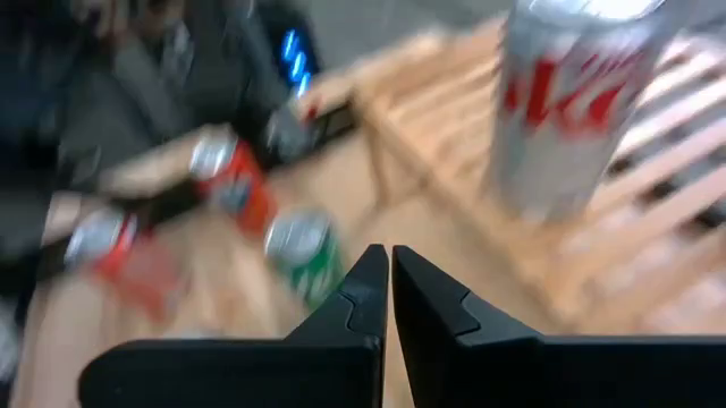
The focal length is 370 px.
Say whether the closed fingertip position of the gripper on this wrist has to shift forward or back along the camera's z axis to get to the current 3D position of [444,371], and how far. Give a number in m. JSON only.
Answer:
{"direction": "back", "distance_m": 0.048}

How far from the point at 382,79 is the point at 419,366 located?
12.51 inches

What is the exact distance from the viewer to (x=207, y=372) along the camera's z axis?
0.034m

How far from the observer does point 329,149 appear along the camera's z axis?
0.567 m

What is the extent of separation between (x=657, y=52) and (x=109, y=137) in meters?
2.400

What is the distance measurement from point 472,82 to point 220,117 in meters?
0.313

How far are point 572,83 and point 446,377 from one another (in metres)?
0.139

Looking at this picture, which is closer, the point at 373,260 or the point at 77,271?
the point at 373,260

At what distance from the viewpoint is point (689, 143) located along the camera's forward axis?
23.6 cm

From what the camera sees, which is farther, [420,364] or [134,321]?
[134,321]

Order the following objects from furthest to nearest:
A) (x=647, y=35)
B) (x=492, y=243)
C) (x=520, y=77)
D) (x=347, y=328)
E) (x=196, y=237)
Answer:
1. (x=196, y=237)
2. (x=492, y=243)
3. (x=520, y=77)
4. (x=647, y=35)
5. (x=347, y=328)

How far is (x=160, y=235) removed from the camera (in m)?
0.522

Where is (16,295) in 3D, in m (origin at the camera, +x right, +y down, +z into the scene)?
(-0.449, 0.123, 0.477)

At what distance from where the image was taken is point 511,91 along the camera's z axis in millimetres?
178

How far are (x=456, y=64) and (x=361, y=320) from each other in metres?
0.335

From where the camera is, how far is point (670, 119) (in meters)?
0.251

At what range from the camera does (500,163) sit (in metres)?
0.217

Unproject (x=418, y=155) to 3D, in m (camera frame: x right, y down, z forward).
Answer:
(0.044, -0.034, 0.281)

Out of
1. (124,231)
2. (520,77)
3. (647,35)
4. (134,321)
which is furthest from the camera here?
(134,321)

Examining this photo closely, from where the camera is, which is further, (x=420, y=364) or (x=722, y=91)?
(x=722, y=91)

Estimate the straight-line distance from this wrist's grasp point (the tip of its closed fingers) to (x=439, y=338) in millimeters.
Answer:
47

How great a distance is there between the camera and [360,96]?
34.7 cm

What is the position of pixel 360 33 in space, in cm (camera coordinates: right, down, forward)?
(-0.2, -117.2, 257.0)

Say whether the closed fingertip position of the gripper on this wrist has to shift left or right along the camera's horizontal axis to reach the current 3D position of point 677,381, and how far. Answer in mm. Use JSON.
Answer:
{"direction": "right", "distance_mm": 20}

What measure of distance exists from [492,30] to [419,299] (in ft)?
1.246

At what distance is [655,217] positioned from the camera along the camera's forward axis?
0.208 meters

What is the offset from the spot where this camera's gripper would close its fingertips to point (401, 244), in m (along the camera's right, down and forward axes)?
(0.037, 0.032, 0.322)
